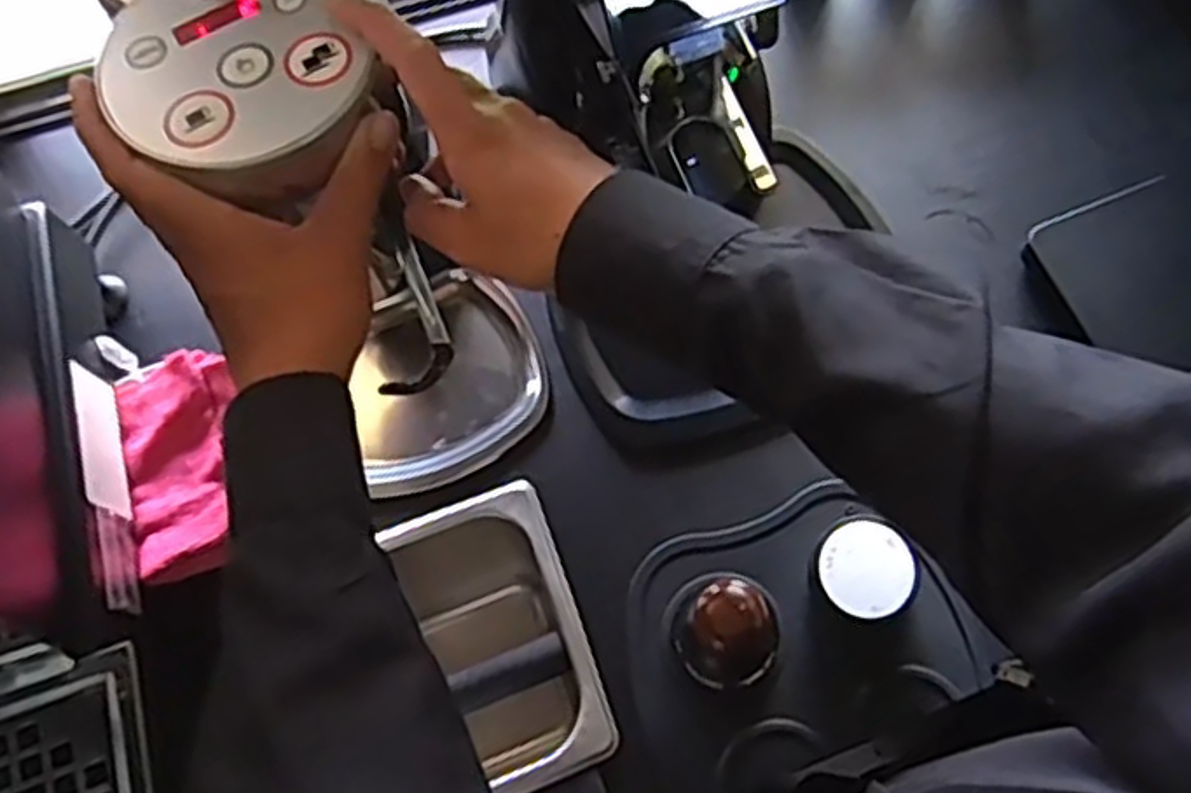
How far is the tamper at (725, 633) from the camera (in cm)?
57.3
